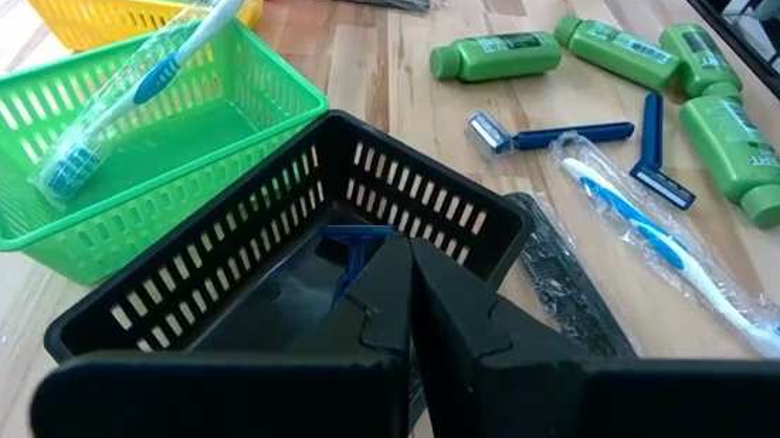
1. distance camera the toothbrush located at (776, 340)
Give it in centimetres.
Roughly 21.6 cm from the viewpoint.
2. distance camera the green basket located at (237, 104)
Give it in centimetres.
Roughly 30.9 cm from the viewpoint.
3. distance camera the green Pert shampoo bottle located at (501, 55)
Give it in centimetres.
Roughly 34.1 cm from the viewpoint.
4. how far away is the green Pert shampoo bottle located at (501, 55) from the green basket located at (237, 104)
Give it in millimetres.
The distance is about 195 mm.
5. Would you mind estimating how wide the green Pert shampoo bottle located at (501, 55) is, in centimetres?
3.2 cm or so.
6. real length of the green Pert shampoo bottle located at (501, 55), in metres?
It's about 0.101 m long.
